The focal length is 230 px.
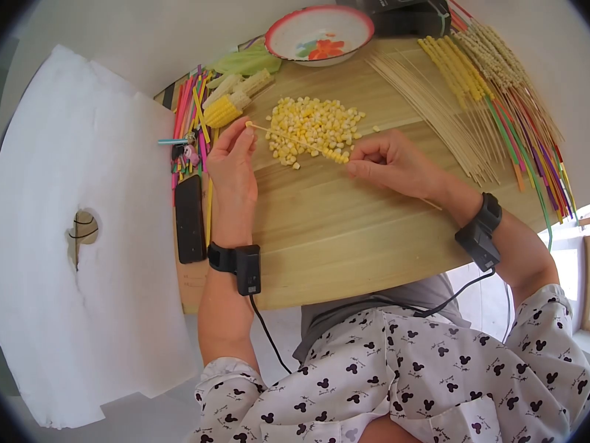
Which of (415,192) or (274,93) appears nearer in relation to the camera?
(415,192)

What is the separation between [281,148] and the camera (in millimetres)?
357

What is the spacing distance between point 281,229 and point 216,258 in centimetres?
11.1

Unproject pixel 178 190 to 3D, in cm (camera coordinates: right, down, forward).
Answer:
(-24.0, -6.3, 41.8)

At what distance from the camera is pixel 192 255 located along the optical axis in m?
0.384

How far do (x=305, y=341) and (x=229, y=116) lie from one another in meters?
0.492

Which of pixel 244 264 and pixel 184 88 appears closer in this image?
pixel 244 264

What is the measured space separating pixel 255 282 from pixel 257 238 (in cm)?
9.6

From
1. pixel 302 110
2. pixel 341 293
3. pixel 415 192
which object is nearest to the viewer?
pixel 415 192

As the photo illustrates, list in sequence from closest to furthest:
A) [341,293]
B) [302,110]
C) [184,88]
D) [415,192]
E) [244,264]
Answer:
[415,192], [244,264], [341,293], [302,110], [184,88]

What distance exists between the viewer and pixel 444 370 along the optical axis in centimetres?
17.0

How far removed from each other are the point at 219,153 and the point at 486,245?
369 millimetres

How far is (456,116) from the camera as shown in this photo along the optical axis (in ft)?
0.889

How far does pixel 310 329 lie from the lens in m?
0.465

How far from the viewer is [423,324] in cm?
25.4

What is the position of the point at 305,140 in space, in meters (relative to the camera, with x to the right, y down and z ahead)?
(0.016, -0.127, 0.339)

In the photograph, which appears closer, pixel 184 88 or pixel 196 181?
pixel 196 181

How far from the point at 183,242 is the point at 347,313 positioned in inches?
14.04

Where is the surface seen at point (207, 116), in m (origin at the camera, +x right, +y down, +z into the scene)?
(-0.168, -0.199, 0.374)

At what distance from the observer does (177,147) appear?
40.9cm

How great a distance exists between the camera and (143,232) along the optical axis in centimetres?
35.6

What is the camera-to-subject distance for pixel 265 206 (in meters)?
0.368

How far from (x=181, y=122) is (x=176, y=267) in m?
0.318
